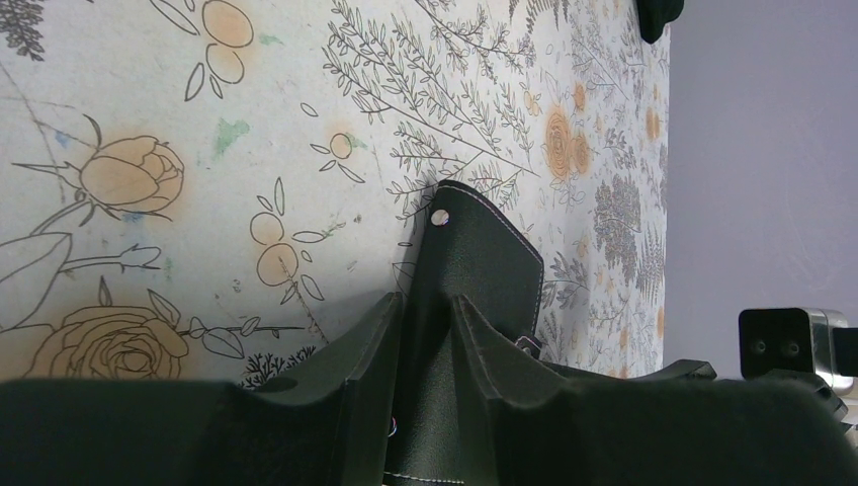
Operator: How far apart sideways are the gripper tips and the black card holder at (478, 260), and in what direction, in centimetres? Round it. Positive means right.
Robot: 2
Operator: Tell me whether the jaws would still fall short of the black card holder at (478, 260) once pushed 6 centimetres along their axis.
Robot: no
